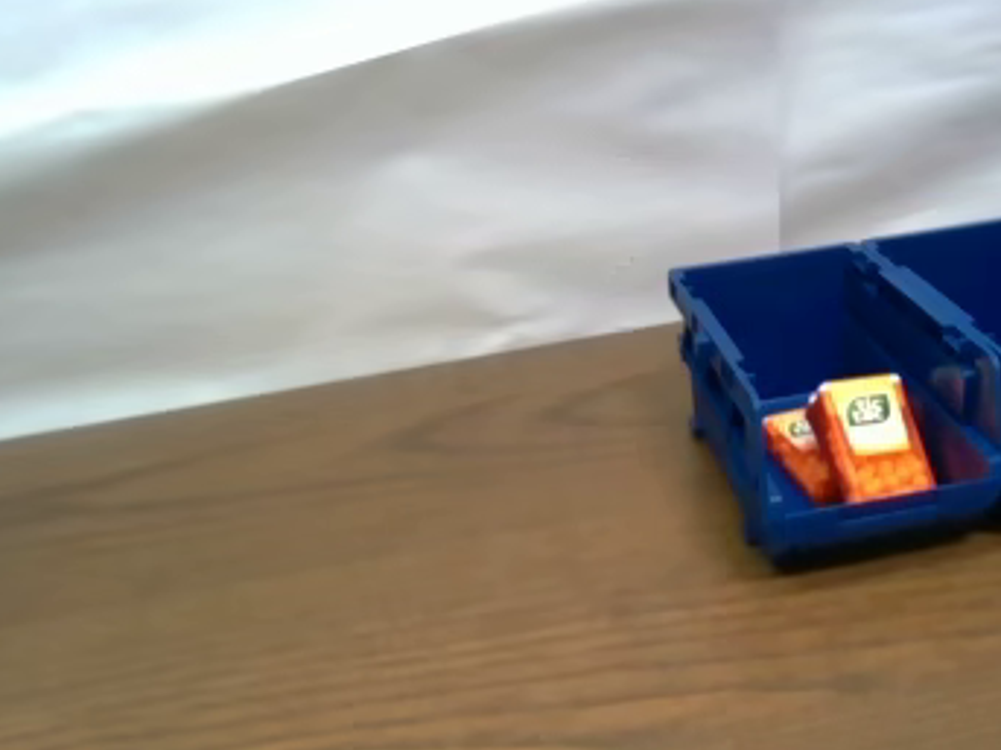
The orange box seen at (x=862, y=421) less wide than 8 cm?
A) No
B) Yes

B

